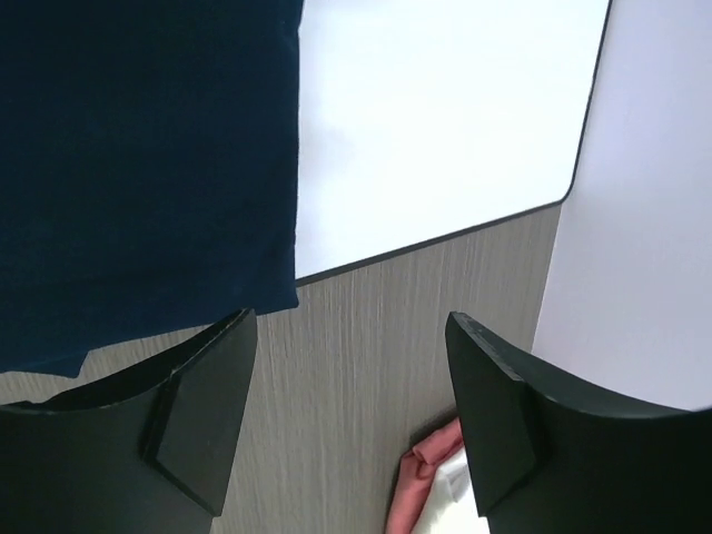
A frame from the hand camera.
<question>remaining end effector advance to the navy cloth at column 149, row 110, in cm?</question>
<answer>8.0 cm</answer>
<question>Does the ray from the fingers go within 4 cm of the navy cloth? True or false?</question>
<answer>False</answer>
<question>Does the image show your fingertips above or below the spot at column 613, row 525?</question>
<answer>Above</answer>
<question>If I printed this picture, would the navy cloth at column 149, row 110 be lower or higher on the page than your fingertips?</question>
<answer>Higher</answer>
